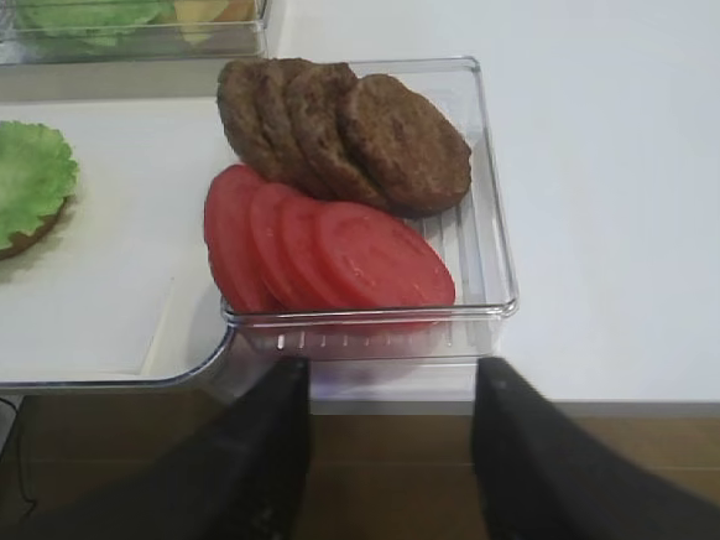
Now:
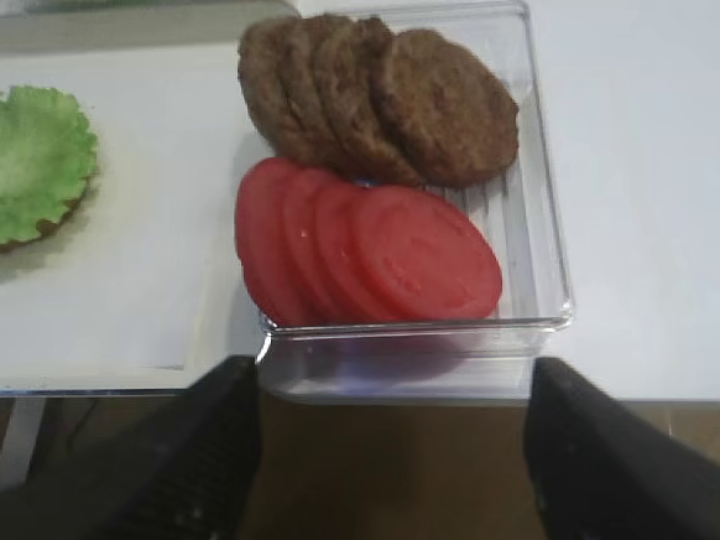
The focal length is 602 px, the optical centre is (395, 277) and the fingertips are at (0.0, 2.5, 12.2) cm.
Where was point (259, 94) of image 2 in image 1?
[234, 114]
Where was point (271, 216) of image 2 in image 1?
[239, 213]
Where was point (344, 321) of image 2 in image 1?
[304, 309]
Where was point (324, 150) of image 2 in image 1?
[292, 168]
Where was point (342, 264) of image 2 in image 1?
[304, 259]
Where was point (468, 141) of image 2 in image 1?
[424, 169]
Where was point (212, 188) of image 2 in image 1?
[183, 213]
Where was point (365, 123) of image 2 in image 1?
[331, 143]
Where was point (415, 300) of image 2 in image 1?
[372, 293]
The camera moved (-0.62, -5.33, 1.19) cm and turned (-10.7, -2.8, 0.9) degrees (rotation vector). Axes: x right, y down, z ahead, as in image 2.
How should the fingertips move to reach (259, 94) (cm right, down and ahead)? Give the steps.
In image 1: (234, 114)
Lens distortion: small
With the camera's turn undone = (234, 114) rotated by (10.7, 2.8, -0.9) degrees = (251, -9)
Disparity in y = -9 − 94 = -103 px
Pixels from centre = -9 − 277 = -286 px
Depth = (focal length × move down − pixels from centre × move ahead) ÷ disparity = (602 × (-5.33) − (-286) × 1.19) ÷ (-103) = (-3208.66 − (-340.34)) ÷ (-103) = -2868.32 ÷ (-103) = 27.8 cm
Right of the camera = (x − centre x) × depth ÷ focal length = (259 − 395) × 27.8 ÷ 602 = -6.3 cm
Down from the camera = (y − centre y) × depth ÷ focal length = (94 − 277) × 27.8 ÷ 602 = -8.5 cm
Offset = (right, down, depth) − fingertips = (-6.3, -8.5, 27.8) − (0.0, 2.5, 12.2) = (-6.3, -11.0, 15.6) cm
Between the fingers? no
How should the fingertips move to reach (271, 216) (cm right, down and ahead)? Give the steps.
In image 1: (239, 213)
Lens distortion: small
With the camera's turn undone = (239, 213) rotated by (10.7, 2.8, -0.9) degrees = (263, 99)
Disparity in y = 99 − 216 = -117 px
Pixels from centre = 99 − 277 = -178 px
Depth = (focal length × move down − pixels from centre × move ahead) ÷ disparity = (602 × (-5.33) − (-178) × 1.19) ÷ (-117) = (-3208.66 − (-211.82)) ÷ (-117) = -2996.84 ÷ (-117) = 25.6 cm
Right of the camera = (x − centre x) × depth ÷ focal length = (271 − 395) × 25.6 ÷ 602 = -5.3 cm
Down from the camera = (y − centre y) × depth ÷ focal length = (216 − 277) × 25.6 ÷ 602 = -2.6 cm
Offset = (right, down, depth) − fingertips = (-5.3, -2.6, 25.6) − (0.0, 2.5, 12.2) = (-5.3, -5.1, 13.4) cm
Between the fingers? no
